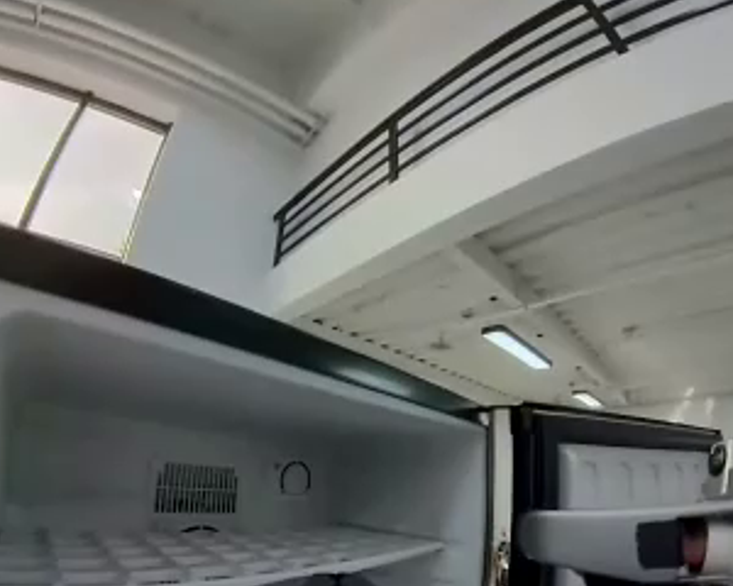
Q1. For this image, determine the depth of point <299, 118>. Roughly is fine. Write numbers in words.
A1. Four hundred seven centimetres

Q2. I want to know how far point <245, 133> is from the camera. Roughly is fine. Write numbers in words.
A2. Four hundred two centimetres

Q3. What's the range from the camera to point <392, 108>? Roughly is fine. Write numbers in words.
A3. Three hundred nine centimetres

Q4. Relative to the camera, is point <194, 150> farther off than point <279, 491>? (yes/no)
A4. Yes

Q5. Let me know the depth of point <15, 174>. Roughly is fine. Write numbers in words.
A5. Two hundred forty-eight centimetres

